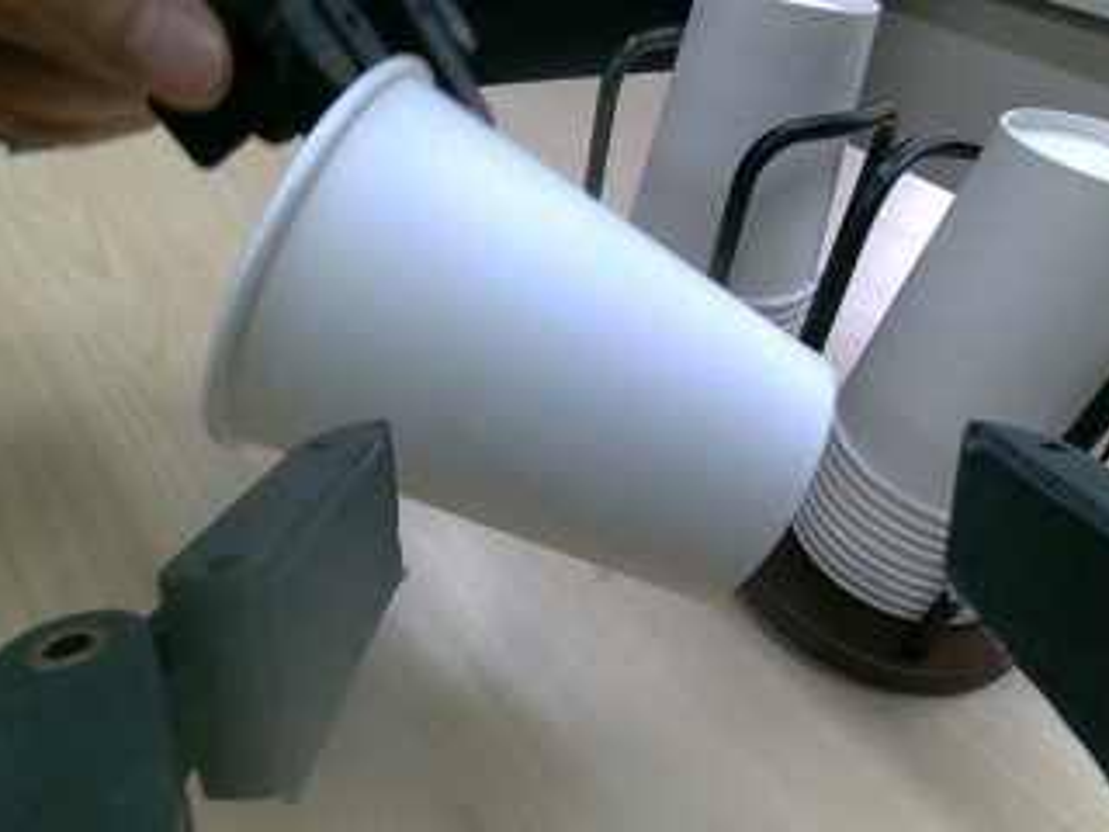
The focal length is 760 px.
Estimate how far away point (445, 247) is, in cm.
10.8
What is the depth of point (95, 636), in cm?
6.1
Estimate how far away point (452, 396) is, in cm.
11.1
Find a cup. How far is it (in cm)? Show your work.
Location: (459, 306)
Endpoints: (262, 222), (801, 491)
Size in the image = √((801 − 262)² + (491 − 222)²) = 602 px
Physical size ≈ 9.0 cm
Distance from the camera = focal length × physical size / size in the image = 760 × 9.0 / 602 = 11.4 cm
